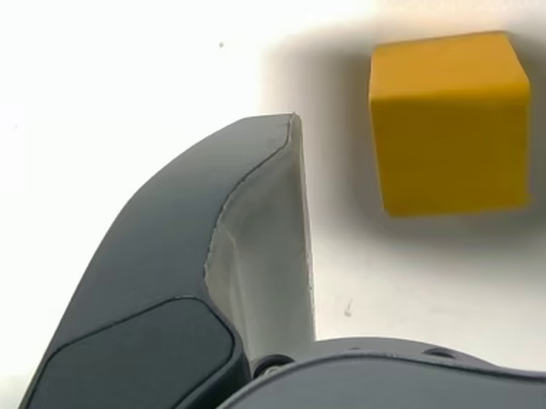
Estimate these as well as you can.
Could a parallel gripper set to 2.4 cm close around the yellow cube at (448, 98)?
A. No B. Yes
A

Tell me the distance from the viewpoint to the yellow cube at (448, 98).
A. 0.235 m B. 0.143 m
B

